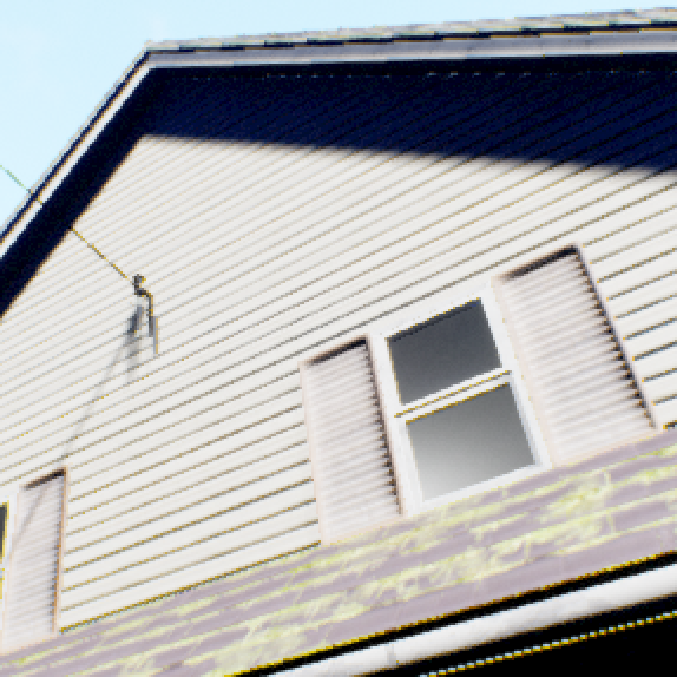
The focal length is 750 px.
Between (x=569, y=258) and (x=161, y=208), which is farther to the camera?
(x=161, y=208)

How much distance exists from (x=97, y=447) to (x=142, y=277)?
179cm

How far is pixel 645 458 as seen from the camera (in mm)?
4336

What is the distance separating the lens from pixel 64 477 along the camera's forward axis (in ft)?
23.4

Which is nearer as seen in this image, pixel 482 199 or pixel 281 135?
pixel 482 199

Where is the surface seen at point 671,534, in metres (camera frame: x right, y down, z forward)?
(1.44, 0.84, 3.32)

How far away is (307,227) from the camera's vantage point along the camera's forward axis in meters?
7.10

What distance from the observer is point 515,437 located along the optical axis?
951cm

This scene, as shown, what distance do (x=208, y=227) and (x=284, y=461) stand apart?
3.00m

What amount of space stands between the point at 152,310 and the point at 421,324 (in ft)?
9.88

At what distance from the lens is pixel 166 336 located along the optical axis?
7.40m

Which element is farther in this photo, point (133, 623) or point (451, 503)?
point (133, 623)

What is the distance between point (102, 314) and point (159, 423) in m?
1.83

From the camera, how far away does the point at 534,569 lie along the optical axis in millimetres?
3560

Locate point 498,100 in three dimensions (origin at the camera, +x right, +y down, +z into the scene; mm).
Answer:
(1403, -2097, 6637)

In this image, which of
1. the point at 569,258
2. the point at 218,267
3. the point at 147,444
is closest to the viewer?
the point at 569,258

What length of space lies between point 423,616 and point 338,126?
17.4 ft

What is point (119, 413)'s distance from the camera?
7.21m

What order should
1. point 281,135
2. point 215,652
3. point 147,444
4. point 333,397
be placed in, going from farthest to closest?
point 281,135
point 147,444
point 333,397
point 215,652

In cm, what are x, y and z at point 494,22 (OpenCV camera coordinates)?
(131, -268, 638)

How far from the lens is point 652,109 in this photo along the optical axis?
19.0ft

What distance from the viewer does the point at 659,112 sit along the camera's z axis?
18.9ft

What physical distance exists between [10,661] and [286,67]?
6.15 meters
